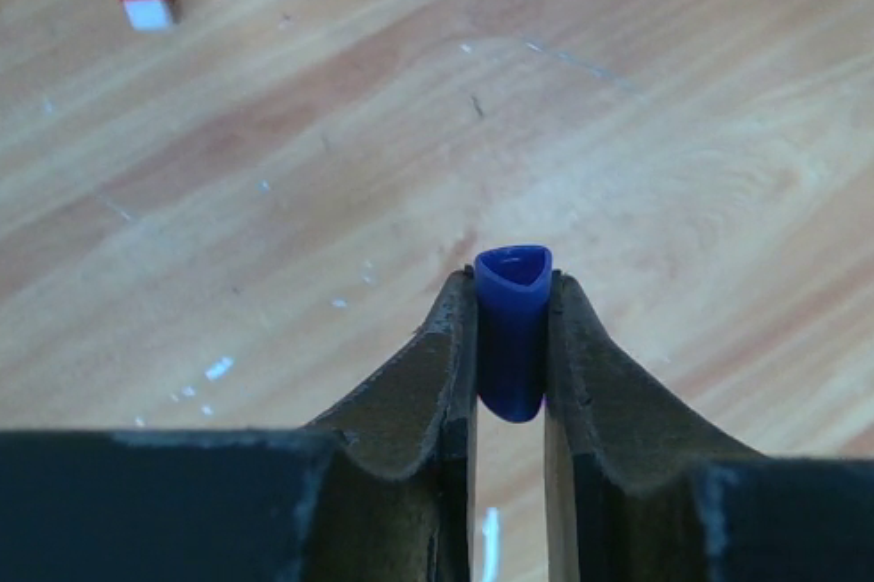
Input: Distance of the dark blue pen cap @ (513, 269) from the gripper fingertips (mm)?
Output: 22 millimetres
